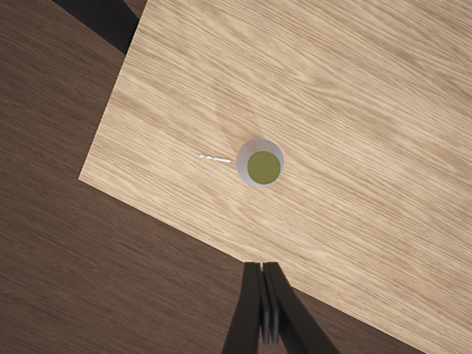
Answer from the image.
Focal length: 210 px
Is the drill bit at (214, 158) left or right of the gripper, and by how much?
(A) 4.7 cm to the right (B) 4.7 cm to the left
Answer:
B
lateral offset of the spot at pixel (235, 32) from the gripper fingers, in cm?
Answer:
1.3 cm to the left
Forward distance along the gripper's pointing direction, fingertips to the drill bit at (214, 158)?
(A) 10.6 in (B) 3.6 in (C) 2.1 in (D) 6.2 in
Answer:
A
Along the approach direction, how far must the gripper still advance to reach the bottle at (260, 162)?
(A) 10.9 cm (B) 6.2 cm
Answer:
A
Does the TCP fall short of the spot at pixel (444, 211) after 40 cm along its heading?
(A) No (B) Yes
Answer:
A
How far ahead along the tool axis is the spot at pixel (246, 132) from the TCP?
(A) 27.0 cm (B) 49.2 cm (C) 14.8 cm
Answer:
A
